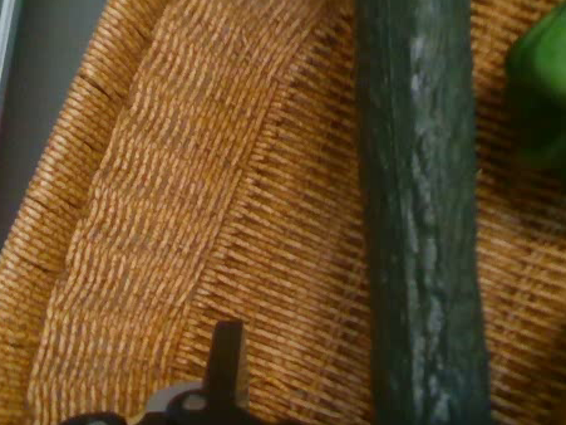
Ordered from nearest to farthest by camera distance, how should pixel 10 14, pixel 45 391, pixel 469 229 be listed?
pixel 469 229, pixel 45 391, pixel 10 14

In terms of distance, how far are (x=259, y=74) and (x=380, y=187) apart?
11.9 centimetres

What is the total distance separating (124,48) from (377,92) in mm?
106

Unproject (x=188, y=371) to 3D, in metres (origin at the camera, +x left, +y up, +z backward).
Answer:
(0.037, -0.062, -0.295)

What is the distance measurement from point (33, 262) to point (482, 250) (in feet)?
0.526

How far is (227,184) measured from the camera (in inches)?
11.92

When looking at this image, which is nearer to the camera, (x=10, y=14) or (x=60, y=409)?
(x=60, y=409)

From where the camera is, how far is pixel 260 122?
30.5 centimetres

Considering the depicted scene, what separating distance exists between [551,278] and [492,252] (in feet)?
0.072

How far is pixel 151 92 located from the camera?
28.4cm

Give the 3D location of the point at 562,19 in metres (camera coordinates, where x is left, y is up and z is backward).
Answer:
(-0.085, 0.059, -0.235)

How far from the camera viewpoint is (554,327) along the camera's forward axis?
271 mm

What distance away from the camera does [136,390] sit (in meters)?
0.289

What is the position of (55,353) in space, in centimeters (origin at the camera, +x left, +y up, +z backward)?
(8.1, -5.1, -27.2)

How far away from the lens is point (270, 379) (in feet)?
0.960

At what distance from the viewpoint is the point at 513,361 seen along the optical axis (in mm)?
272

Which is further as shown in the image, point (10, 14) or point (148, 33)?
point (10, 14)

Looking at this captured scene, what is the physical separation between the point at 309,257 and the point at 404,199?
0.335 feet

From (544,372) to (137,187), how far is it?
161 mm

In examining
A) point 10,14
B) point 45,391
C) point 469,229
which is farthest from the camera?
point 10,14

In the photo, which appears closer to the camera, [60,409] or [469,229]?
[469,229]

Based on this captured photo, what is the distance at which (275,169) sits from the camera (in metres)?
0.304

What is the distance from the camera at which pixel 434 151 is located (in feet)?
0.655
